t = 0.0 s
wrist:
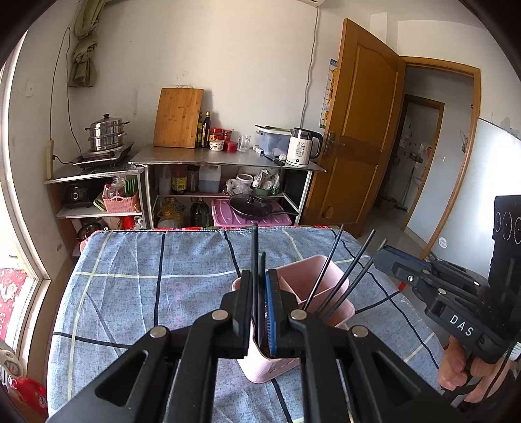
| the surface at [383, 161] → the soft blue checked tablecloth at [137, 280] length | 1942 mm. |
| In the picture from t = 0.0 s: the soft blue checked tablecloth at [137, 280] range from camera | 335 mm. |
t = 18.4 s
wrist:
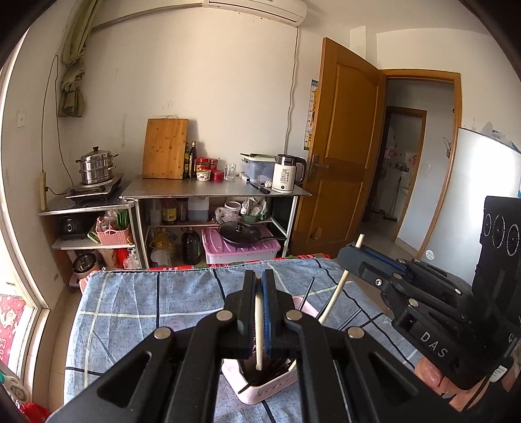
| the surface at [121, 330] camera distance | 304 mm. |
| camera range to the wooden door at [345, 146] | 1393 mm. |
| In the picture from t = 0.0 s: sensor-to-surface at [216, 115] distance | 1279 mm. |
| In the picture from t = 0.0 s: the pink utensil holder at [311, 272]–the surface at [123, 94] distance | 1581 mm. |
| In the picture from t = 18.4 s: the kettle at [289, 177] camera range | 1228 mm. |
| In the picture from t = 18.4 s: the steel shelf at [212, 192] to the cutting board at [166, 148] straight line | 512 mm. |
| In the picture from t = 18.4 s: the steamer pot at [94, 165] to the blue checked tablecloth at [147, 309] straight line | 1016 mm. |
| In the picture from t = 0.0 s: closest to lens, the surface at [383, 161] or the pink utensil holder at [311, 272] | The pink utensil holder at [311, 272]. |
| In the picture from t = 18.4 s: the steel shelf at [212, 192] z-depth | 1147 mm. |
